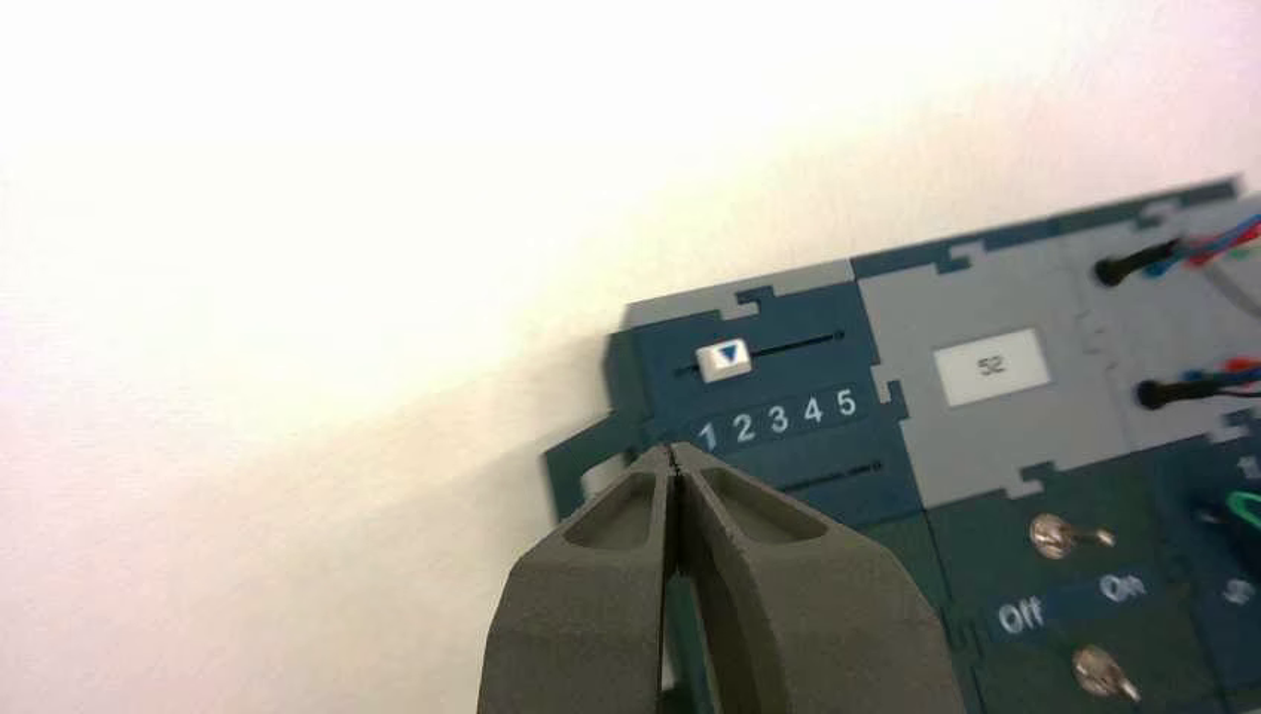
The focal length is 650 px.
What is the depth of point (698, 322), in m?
0.261
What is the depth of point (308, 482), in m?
0.321
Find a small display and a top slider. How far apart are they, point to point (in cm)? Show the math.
Small display: pixel (992, 368), depth ≈ 27.1 cm
Top slider: pixel (726, 359), depth ≈ 25.4 cm
Gap in the image plane ≈ 11.5 cm
Depth gap = 27.1 − 25.4 = 1.7 cm
Total distance = √(gap in the image plane² + depth gap²) = √(11.5² + 1.7²) = 11.6 cm
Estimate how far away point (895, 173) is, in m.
0.377
